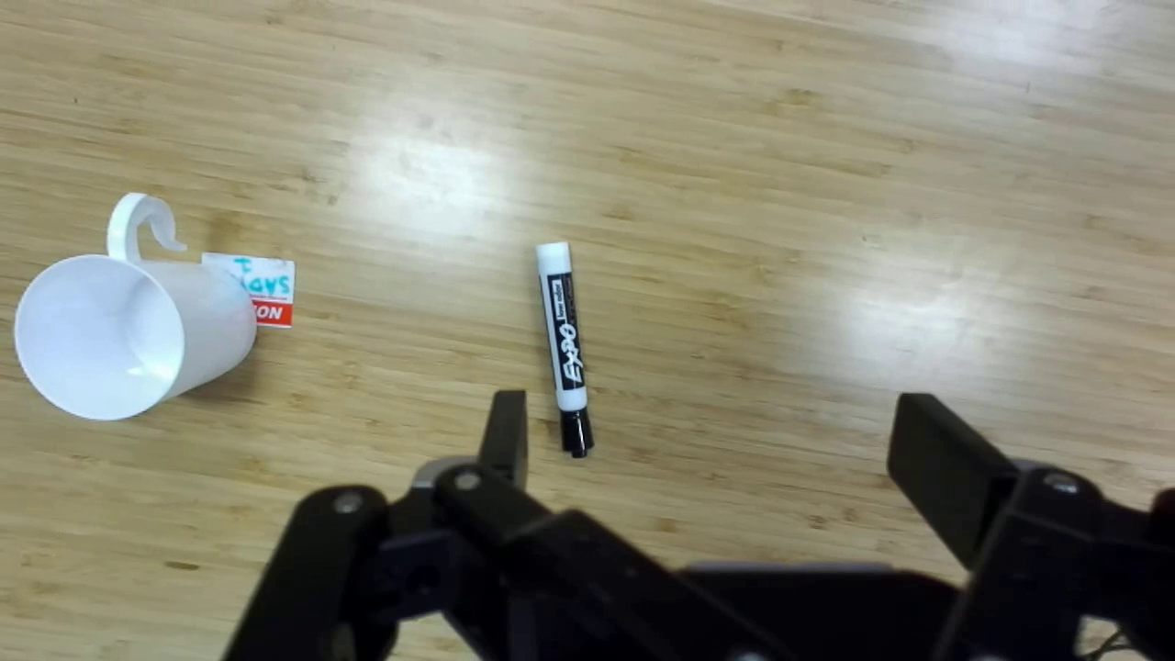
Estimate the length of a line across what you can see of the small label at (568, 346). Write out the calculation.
Physical size ≈ 6.1 cm
Edges: (558, 274), (574, 388)
Size in the image = sqrt((574 - 558)^2 + (388 - 274)^2) = 115 px
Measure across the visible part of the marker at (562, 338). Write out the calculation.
Physical size ≈ 11.6 cm
Edges: (551, 244), (578, 457)
Size in the image = sqrt((578 - 551)^2 + (457 - 244)^2) = 215 px
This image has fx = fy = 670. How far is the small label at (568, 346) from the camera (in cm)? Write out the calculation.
Distance from the camera = focal length * physical size / size in the image = 670 * 6.1 / 115 = 35.5 cm
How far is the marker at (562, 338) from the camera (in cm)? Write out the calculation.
Distance from the camera = focal length * physical size / size in the image = 670 * 11.6 / 215 = 36.1 cm
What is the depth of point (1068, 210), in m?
0.379
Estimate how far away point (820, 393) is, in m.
0.386
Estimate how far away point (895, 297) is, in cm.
38.0
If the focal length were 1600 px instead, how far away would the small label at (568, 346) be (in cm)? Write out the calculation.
Distance from the camera = focal length * physical size / size in the image = 1600 * 6.1 / 115 = 84.9 cm
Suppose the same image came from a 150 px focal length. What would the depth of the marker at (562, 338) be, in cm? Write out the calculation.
Distance from the camera = focal length * physical size / size in the image = 150 * 11.6 / 215 = 8.1 cm
